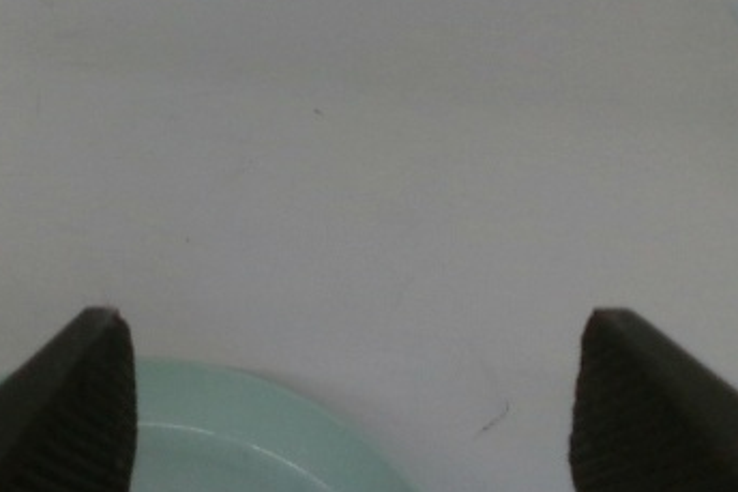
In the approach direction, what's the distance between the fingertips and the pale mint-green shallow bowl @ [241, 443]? The fingertips would draw even with the pale mint-green shallow bowl @ [241, 443] after a forward move of 5.0 inches.
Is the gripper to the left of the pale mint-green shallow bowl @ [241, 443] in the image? Nope
